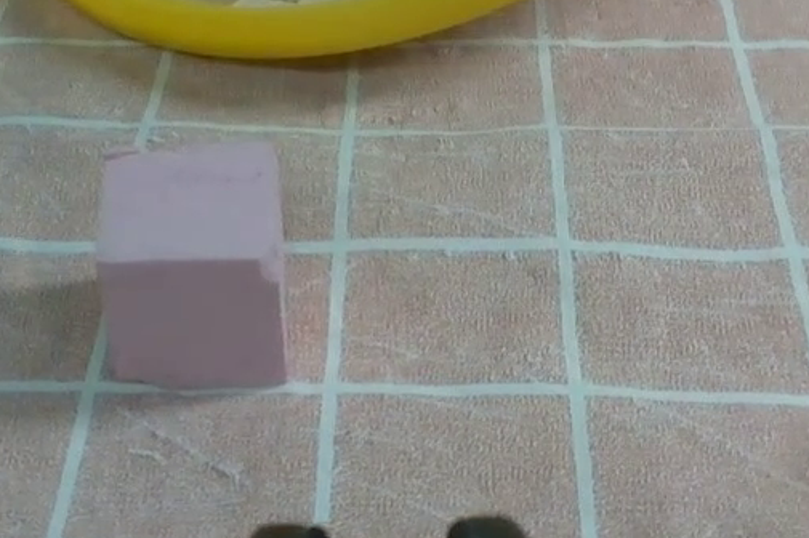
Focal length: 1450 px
Would the robot find the pink-purple cube seen at column 188, row 199 narrow enough for its fingers, which open to 6 centimetres? Answer yes or no.
Yes
Horizontal centring check: should the pink-purple cube seen at column 188, row 199 move left or right, with the camera held still?
right
